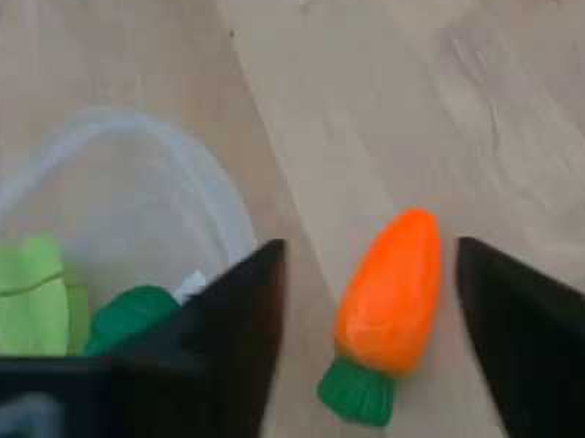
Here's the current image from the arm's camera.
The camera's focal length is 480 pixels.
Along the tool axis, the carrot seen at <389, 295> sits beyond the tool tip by 6.6 cm.
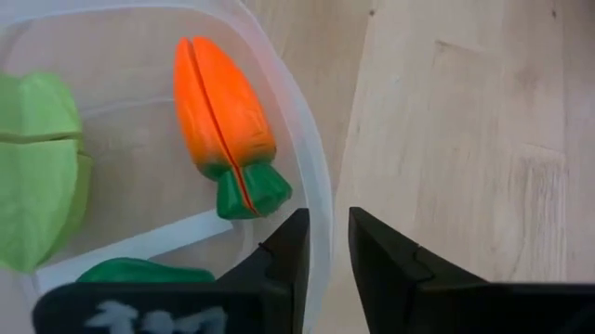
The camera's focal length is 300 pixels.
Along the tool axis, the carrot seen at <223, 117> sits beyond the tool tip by 2.4 cm.
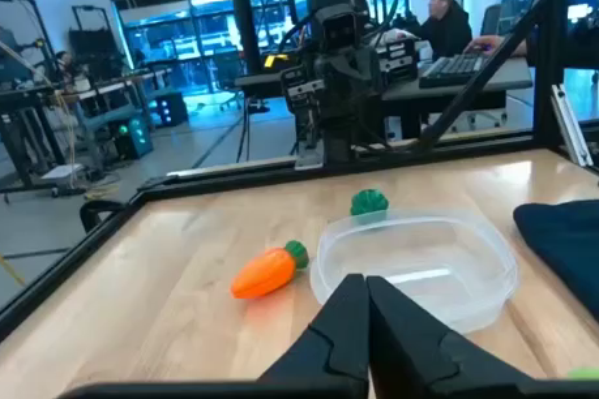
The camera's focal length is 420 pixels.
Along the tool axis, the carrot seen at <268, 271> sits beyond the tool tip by 29.3 cm.
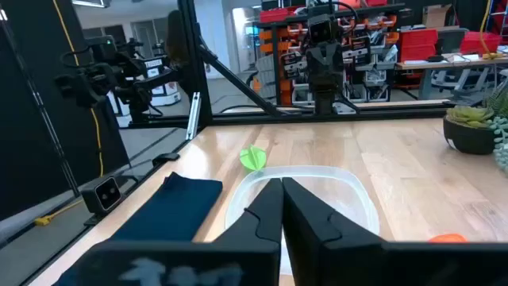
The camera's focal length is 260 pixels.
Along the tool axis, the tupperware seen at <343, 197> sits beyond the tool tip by 22.6 cm.
